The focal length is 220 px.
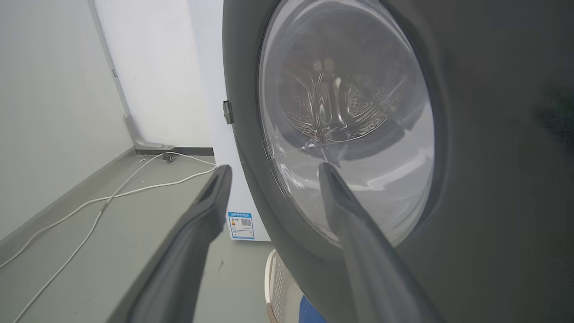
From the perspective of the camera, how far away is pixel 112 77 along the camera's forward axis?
104.1 cm

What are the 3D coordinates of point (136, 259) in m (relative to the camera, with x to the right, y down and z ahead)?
(-0.460, 0.328, 0.668)

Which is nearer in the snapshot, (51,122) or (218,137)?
(218,137)

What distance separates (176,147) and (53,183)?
541 millimetres

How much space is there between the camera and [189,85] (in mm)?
1053

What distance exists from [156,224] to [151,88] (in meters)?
0.674

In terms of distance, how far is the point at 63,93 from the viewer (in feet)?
2.664

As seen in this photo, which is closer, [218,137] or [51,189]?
[218,137]

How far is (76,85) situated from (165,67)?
35.3cm

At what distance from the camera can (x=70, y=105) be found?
845mm

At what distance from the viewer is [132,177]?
1076 millimetres

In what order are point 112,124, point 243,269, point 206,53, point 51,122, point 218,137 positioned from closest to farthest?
point 206,53, point 218,137, point 243,269, point 51,122, point 112,124

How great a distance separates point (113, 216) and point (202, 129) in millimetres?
546

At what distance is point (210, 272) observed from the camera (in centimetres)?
62.0

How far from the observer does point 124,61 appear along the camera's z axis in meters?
1.018

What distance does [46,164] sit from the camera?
0.765 meters

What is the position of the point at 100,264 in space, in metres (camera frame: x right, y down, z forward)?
(-0.569, 0.343, 0.653)

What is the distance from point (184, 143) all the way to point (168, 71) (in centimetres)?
38.5

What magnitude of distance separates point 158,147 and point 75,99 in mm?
416

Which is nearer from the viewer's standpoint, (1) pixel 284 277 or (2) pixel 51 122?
(1) pixel 284 277

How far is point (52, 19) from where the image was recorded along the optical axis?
747 millimetres

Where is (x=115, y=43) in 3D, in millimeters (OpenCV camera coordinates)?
(-782, -509, 981)

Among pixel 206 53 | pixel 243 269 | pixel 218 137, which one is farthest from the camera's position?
pixel 243 269
